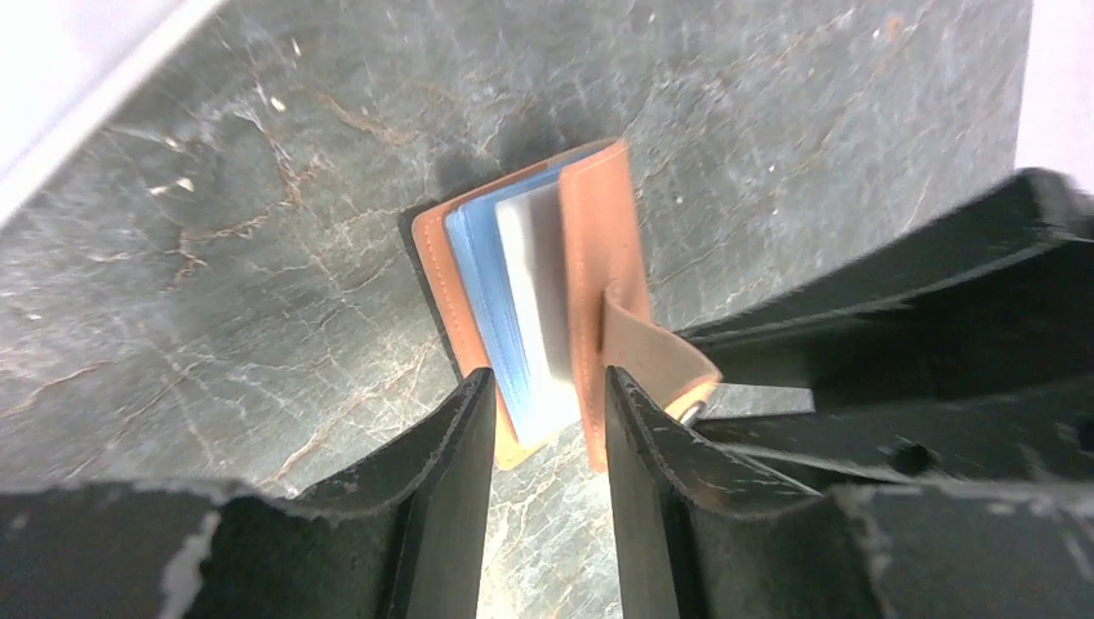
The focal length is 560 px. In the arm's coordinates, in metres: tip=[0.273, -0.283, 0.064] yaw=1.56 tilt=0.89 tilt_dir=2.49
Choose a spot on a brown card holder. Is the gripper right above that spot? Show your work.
Brown card holder: at (617, 338)
Spot straight below the gripper: (465, 342)
Gap right in the image ~ 0.025 m
Gap up in the image ~ 0.007 m
Image right, in the arm's axes = (cos(yaw), sin(yaw)) = (cos(1.56), sin(1.56)) = (0.011, 1.000)
Image up, in the arm's axes = (-sin(yaw), cos(yaw)) = (-1.000, 0.011)
Move = gap right * image right + gap up * image up = 0.025 * (0.011, 1.000) + 0.007 * (-1.000, 0.011) = (-0.007, 0.025) m
Target = tip + move = (0.273, -0.283) + (-0.007, 0.025) = (0.266, -0.258) m
Distance to move = sqrt((-0.007)**2 + 0.025**2) = 0.026 m
Lined up (within 0.02 m)? 0.026 >= 0.02, so no
